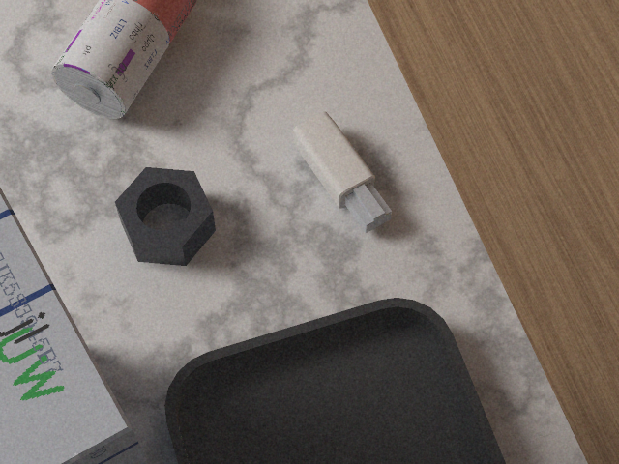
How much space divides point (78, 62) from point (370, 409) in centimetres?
17.1

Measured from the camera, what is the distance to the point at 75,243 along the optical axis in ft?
1.478

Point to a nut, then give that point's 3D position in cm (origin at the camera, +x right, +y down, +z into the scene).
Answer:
[156, 194], at (-5.9, -1.4, 45.0)

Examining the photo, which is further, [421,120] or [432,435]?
[421,120]

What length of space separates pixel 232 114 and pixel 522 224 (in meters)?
0.136

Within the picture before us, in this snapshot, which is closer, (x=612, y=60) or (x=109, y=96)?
(x=612, y=60)

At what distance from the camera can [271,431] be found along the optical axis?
0.415 meters

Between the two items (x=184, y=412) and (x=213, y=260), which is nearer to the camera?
(x=184, y=412)

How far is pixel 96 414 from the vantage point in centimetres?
25.1

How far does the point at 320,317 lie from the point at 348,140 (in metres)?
0.071

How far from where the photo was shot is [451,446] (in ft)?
1.354

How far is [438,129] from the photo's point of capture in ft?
1.512

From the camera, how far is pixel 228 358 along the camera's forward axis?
0.417m

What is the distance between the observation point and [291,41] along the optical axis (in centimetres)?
49.3

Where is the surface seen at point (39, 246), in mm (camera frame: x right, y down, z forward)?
(-103, 6, 450)

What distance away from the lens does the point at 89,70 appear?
0.447 m

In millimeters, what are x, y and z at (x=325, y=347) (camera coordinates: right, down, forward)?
(6, 42, 429)
